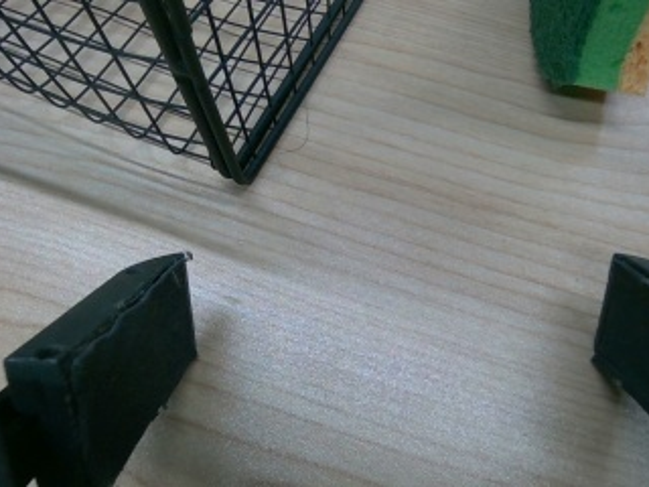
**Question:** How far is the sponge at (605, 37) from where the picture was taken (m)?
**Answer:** 0.11

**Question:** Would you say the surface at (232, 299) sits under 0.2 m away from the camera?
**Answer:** Yep

